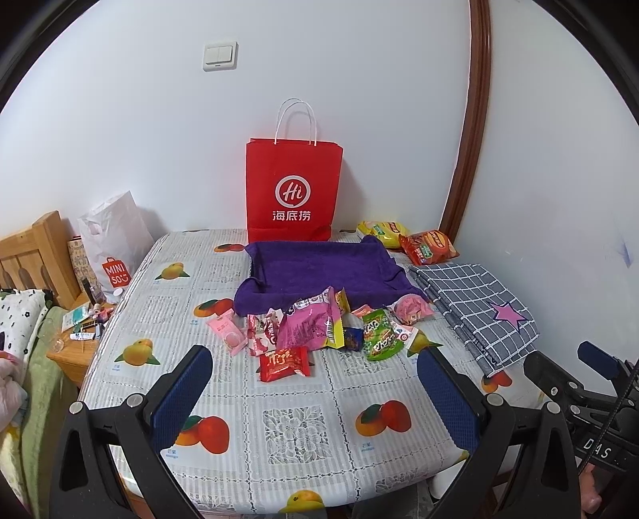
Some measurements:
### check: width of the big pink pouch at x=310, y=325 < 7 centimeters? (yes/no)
no

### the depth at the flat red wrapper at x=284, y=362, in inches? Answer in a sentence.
The distance from the camera to the flat red wrapper at x=284, y=362 is 12.8 inches.

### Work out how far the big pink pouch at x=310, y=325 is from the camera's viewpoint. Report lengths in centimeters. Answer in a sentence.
Looking through the camera, the big pink pouch at x=310, y=325 is about 36.2 centimeters away.

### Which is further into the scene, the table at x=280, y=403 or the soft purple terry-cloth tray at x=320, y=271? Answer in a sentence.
Between the table at x=280, y=403 and the soft purple terry-cloth tray at x=320, y=271, the more distant from the lens is the soft purple terry-cloth tray.

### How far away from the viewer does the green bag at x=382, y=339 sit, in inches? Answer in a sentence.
From the viewpoint of this photo, the green bag at x=382, y=339 is 14.6 inches away.

